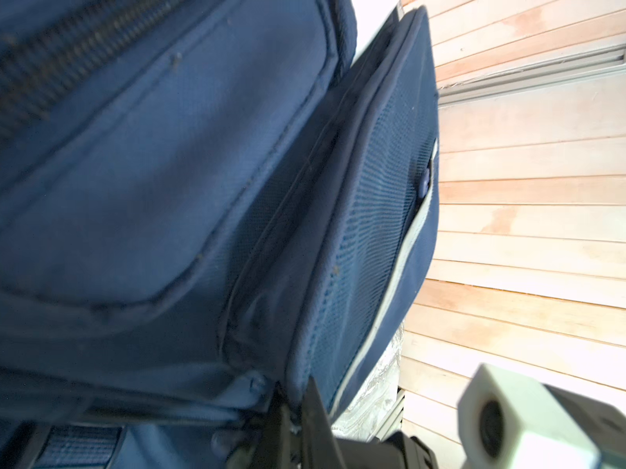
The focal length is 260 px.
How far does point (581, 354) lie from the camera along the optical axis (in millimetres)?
563

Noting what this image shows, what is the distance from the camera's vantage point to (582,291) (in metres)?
0.573

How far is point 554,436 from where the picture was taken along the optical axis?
78 mm

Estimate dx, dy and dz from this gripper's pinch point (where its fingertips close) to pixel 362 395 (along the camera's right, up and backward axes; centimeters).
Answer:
(8.9, -19.9, -34.6)

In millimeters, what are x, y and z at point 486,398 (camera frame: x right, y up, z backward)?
(63, -56, -98)

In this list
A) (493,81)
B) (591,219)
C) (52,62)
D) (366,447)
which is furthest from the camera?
(493,81)

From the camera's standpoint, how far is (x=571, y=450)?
0.251 feet

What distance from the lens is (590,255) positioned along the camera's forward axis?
1.879ft

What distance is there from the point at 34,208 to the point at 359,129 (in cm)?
8.3

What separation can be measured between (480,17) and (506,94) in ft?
0.717

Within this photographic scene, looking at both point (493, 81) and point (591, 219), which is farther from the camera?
point (493, 81)

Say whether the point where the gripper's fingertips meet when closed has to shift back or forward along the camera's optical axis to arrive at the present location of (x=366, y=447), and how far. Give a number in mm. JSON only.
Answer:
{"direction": "forward", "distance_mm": 40}

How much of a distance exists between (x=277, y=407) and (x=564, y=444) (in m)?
0.081

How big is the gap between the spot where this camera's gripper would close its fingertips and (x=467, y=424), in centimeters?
6.9

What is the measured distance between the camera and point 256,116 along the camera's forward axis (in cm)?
6.9

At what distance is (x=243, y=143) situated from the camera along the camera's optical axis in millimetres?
68

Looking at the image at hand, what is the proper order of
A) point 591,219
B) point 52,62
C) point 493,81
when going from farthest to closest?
point 493,81 → point 591,219 → point 52,62

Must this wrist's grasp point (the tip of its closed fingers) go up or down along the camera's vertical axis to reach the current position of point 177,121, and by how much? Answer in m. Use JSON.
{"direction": "up", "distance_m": 0.077}

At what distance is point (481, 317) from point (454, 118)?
478 mm

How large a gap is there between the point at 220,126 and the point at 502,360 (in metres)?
0.777

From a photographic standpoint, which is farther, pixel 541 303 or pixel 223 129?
pixel 541 303

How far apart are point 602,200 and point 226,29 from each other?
788 mm

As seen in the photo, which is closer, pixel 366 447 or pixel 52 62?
pixel 52 62

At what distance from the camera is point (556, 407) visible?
0.294ft

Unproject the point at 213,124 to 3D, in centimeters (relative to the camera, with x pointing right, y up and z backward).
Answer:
(-2.4, 2.5, -6.2)

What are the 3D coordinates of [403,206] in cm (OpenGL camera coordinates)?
(5.4, 1.6, -16.3)

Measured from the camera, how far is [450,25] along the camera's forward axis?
21.34 inches
